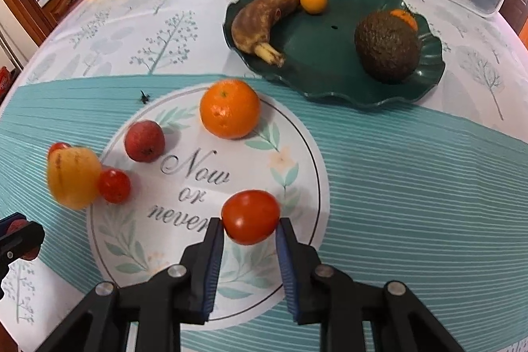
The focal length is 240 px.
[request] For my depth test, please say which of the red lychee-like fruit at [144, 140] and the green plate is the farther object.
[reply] green plate
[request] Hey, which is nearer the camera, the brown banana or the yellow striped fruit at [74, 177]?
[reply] yellow striped fruit
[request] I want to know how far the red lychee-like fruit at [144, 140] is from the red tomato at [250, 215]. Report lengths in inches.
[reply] 4.3
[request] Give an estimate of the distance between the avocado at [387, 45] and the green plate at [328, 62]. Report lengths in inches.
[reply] 2.5
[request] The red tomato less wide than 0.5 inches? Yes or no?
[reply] no
